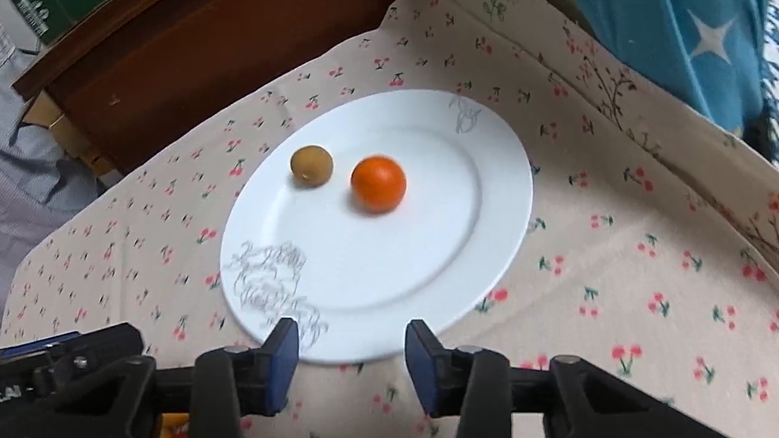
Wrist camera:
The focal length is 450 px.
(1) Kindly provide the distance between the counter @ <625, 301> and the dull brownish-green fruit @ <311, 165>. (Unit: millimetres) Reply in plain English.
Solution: distance from the counter @ <625, 301> to the dull brownish-green fruit @ <311, 165> is roughly 212 millimetres
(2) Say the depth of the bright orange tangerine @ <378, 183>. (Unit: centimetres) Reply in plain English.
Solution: Seen from the camera, the bright orange tangerine @ <378, 183> lies at a depth of 26.2 centimetres.
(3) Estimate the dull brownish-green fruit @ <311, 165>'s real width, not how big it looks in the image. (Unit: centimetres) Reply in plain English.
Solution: The breadth of the dull brownish-green fruit @ <311, 165> is about 3.0 centimetres.
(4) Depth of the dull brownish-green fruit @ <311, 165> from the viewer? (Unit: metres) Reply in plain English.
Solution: From where the picture was taken, the dull brownish-green fruit @ <311, 165> is about 0.304 metres away.
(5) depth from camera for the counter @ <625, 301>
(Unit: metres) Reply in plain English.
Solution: Relative to the camera, the counter @ <625, 301> sits at a depth of 0.182 metres.
